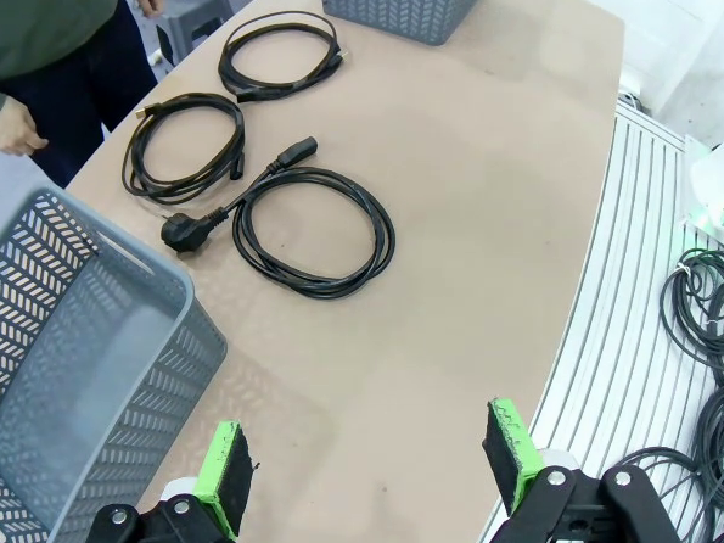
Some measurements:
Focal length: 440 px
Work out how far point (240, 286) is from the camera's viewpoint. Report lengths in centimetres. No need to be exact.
~42 cm
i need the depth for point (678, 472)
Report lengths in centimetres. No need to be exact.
~46 cm
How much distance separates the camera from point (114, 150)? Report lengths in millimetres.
~491 mm
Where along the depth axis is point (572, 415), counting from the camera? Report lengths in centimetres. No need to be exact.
~51 cm
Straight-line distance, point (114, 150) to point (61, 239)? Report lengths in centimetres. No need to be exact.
~17 cm
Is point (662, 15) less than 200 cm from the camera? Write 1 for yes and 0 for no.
1
